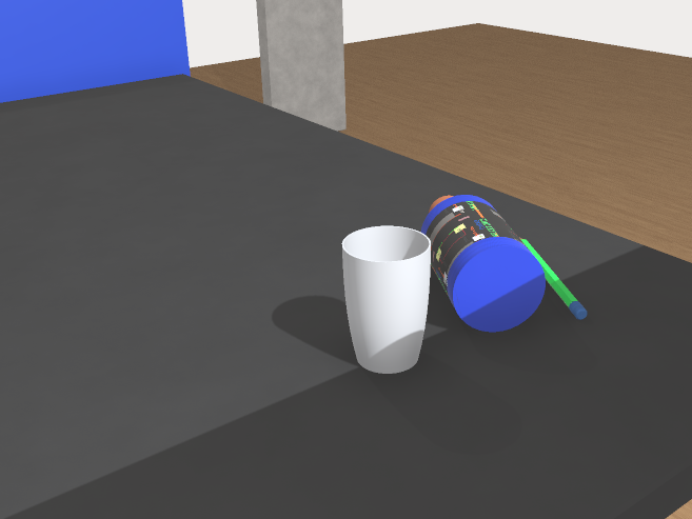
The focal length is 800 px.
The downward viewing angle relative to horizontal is 25°.
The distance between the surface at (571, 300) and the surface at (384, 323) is 15.3 centimetres.
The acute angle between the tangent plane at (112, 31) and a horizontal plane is 90°.
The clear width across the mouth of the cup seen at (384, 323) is 5.0 centimetres.
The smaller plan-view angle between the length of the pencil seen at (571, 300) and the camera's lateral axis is 82°.
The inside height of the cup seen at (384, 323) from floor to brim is 6.9 centimetres.
